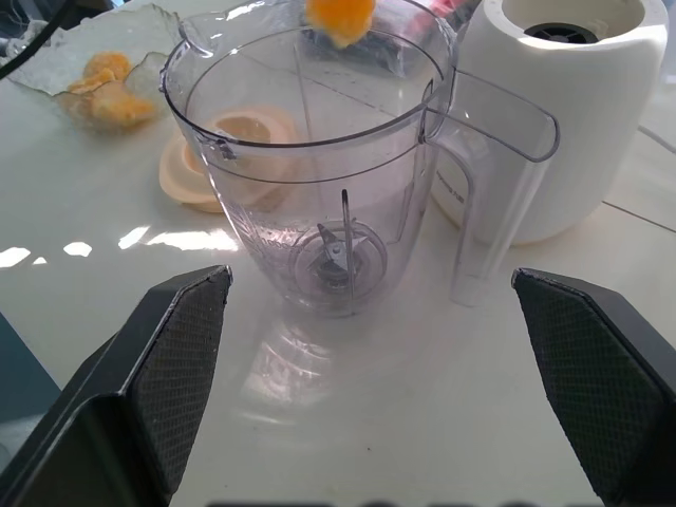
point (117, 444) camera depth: 58 mm
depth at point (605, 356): 67 mm
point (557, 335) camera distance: 82 mm
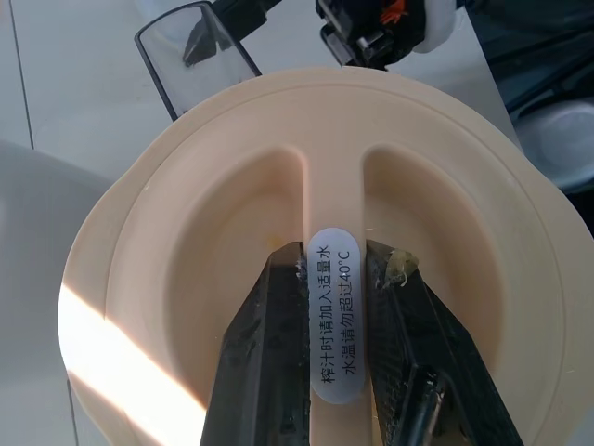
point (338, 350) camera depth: 86 mm
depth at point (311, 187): 102 mm
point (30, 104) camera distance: 315 mm
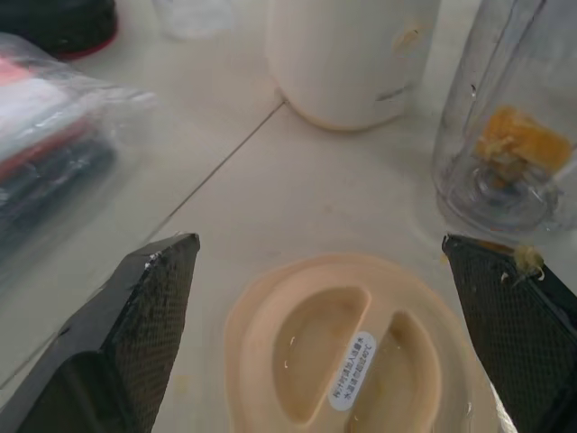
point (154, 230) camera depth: 249 mm
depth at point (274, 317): 186 mm
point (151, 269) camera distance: 71 mm
